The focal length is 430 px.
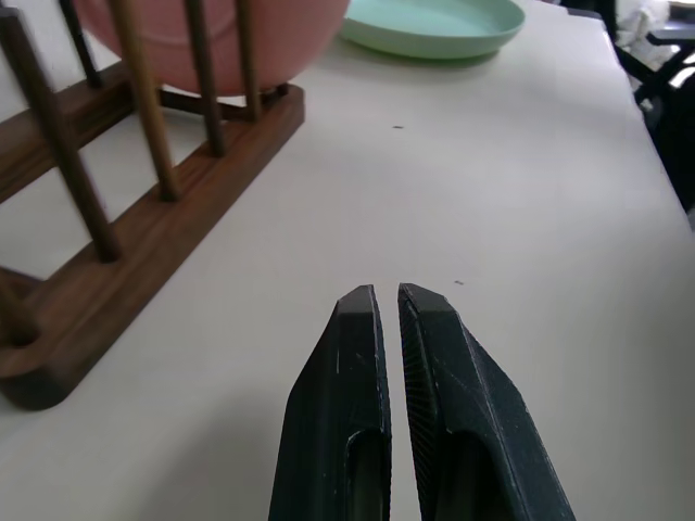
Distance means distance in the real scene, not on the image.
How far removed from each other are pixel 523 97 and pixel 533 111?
2.2 centimetres

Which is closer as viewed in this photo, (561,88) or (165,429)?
(165,429)

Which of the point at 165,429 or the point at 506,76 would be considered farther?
the point at 506,76

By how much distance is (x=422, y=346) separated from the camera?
7.2 cm

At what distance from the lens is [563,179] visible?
0.802ft

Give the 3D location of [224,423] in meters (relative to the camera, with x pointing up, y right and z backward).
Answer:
(-0.049, -0.037, -0.129)

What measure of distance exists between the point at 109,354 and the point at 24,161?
114 millimetres

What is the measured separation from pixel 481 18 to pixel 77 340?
45.2cm

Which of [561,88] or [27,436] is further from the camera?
[561,88]

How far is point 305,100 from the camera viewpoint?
28.2 centimetres

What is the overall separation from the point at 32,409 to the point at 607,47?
1.753 feet

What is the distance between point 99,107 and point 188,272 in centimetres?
12.6

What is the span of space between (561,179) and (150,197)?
216 millimetres

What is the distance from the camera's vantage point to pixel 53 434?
12.4 centimetres

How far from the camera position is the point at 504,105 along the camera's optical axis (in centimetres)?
30.6

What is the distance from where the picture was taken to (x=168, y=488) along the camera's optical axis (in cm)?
11.5

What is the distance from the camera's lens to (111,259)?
0.479 feet

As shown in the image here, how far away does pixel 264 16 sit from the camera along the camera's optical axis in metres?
0.191

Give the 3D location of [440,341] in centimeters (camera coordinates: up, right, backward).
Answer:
(-1.3, 1.6, -7.2)

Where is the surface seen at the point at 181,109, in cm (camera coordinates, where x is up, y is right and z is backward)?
(9.1, -9.8, -25.2)

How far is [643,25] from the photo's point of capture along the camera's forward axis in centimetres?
112.1

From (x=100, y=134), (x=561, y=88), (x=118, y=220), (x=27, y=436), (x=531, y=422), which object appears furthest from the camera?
(x=561, y=88)

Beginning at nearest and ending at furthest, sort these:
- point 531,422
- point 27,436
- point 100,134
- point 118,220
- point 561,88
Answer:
point 531,422, point 27,436, point 118,220, point 100,134, point 561,88
